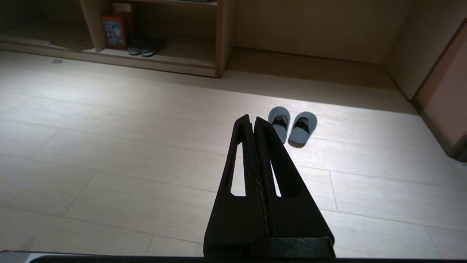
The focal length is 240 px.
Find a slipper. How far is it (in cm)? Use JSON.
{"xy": [305, 122], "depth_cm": 115.3}
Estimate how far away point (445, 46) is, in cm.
120.6
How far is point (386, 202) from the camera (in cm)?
88.6
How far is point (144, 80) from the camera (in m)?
1.44
